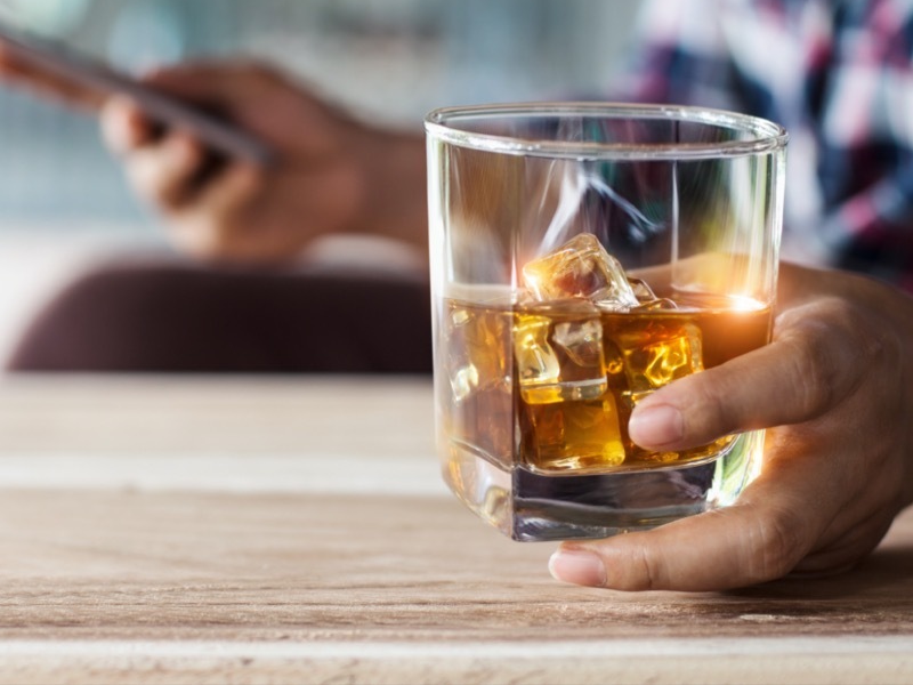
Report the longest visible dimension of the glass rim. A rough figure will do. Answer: 74 mm
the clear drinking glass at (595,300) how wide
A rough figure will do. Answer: 91 mm
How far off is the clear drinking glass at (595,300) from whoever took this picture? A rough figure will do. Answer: 417 mm
